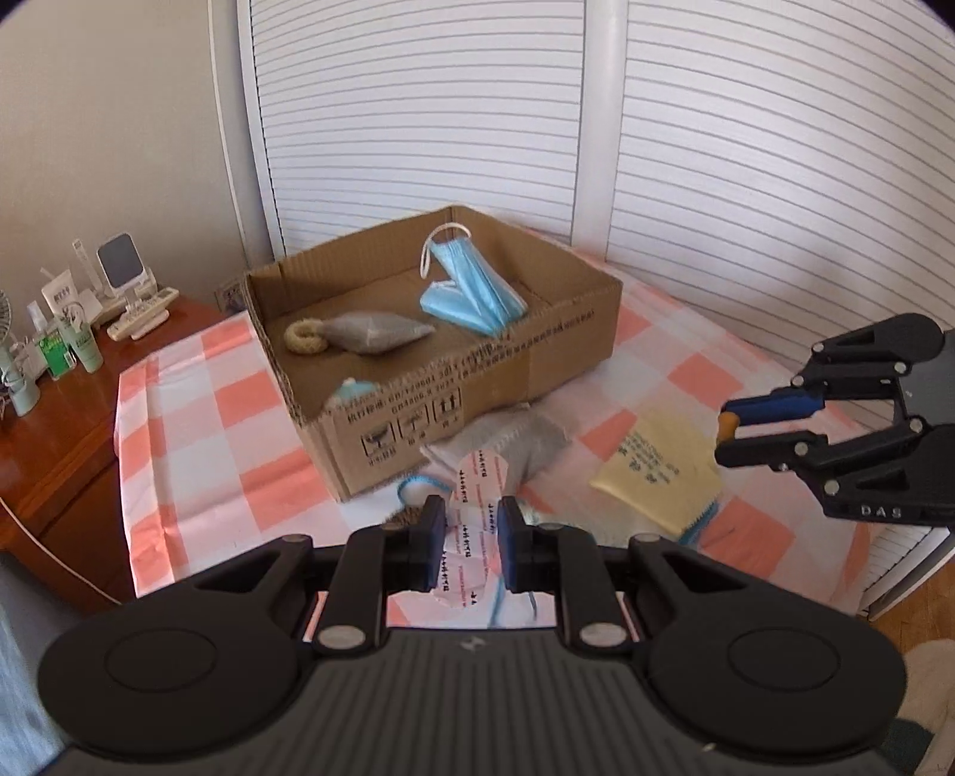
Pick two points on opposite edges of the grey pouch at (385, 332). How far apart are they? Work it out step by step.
Actual span ≈ 9.7 cm
Edge pixels: (320, 332), (432, 332)
Apparent span = 432 - 320 = 112 px
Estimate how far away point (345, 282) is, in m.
0.45
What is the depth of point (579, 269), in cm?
35.5
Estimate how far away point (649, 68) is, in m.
0.37
